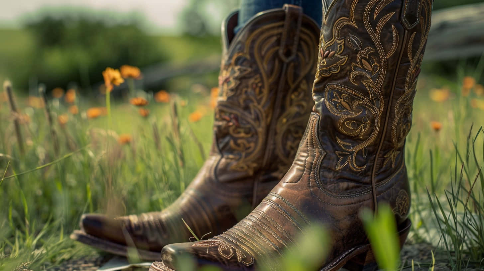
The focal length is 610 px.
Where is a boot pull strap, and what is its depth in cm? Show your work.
Pixel: (290, 32)
Edges: (286, 61), (294, 5)
Apparent span = √((294 − 286)² + (61 − 5)²) = 57 px
Actual span ≈ 7.0 cm
Depth = focal length × actual span ÷ apparent span = 610 × 7.0 ÷ 57 = 74.9 cm
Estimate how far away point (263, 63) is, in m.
0.76
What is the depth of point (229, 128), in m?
0.77
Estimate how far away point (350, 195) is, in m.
0.64
